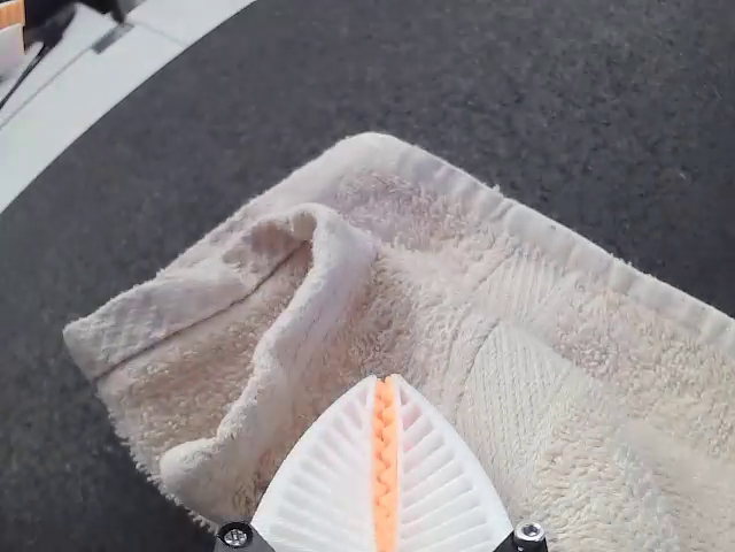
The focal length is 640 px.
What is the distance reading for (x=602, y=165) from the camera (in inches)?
8.28

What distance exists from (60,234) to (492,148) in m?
0.230

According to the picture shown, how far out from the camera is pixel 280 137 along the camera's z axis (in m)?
0.283

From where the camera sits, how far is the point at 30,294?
0.928 ft

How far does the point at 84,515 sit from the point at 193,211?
14.3 cm

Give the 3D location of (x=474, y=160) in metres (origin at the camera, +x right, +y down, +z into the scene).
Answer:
(0.037, -0.049, 0.232)

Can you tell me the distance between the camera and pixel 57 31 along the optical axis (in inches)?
23.74

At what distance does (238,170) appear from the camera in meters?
0.278

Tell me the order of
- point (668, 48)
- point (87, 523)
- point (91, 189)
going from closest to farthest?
1. point (87, 523)
2. point (668, 48)
3. point (91, 189)

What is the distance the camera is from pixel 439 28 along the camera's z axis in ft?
0.994

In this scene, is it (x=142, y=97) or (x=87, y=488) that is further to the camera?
(x=142, y=97)

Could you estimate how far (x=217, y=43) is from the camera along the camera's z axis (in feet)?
1.270

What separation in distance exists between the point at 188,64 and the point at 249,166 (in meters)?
0.156

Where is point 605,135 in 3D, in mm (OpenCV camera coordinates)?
(87, -58, 219)

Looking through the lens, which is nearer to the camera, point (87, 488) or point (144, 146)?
point (87, 488)

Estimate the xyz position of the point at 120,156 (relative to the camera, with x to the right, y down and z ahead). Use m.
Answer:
(-0.148, -0.077, 0.331)

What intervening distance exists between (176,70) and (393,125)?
0.200 meters

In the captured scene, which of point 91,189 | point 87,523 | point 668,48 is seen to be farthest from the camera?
point 91,189

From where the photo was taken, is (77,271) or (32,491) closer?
(32,491)

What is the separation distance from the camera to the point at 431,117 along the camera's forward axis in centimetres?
25.7

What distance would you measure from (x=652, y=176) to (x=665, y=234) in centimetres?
2.7

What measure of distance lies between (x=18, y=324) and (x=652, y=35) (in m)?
0.342

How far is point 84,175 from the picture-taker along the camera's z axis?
335mm
